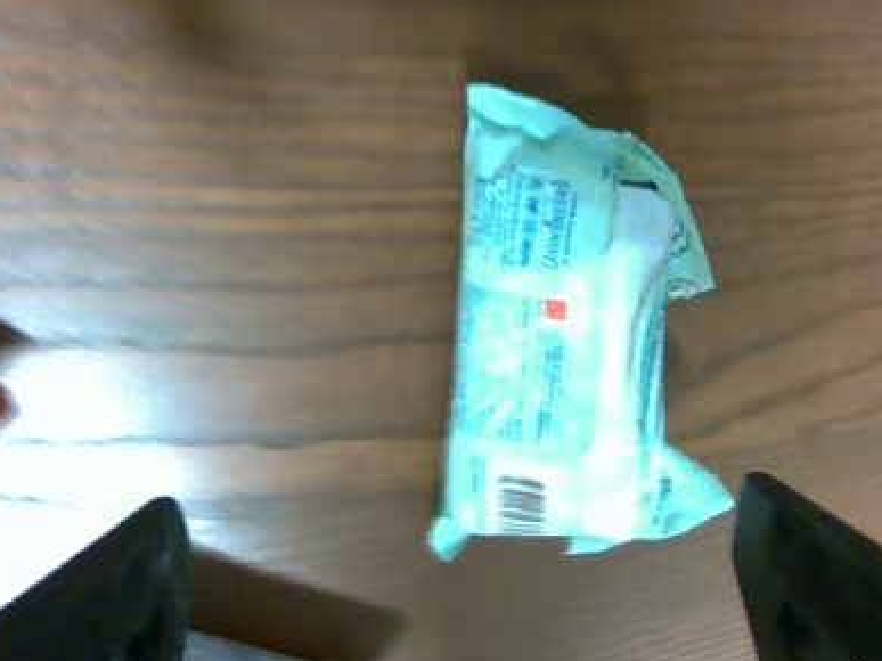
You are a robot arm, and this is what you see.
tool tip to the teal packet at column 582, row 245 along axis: 85 millimeters
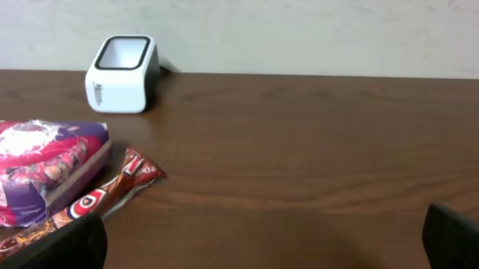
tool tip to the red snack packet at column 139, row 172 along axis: 207 millimeters
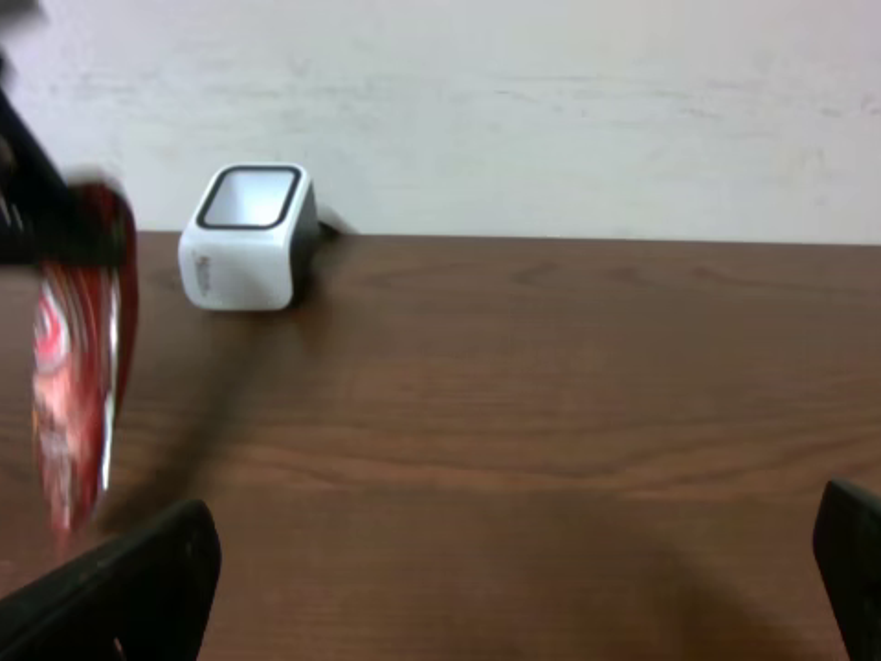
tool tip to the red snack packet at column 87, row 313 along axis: 164 millimeters
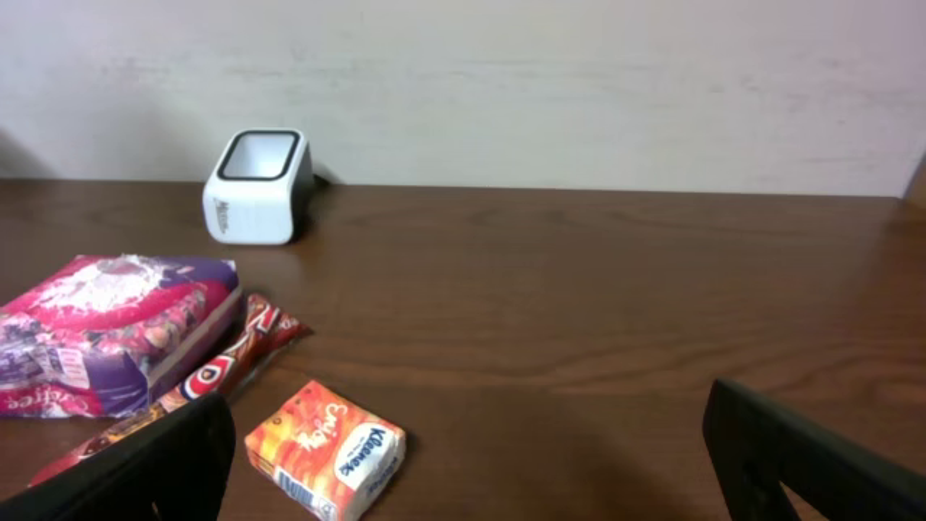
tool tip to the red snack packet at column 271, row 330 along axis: 206 millimeters
